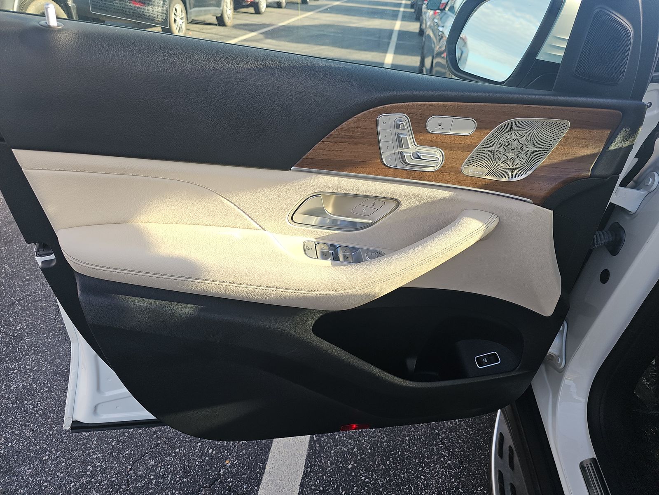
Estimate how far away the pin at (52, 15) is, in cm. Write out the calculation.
Opposite edges: (52, 2), (52, 28)
Real size ≈ 3.0 cm
Apparent size = 28 − 2 = 26 px
Focal length ≈ 440 px
Distance from the camera = focal length × real size ÷ apparent size = 440 × 3.0 ÷ 26 = 50.8 cm
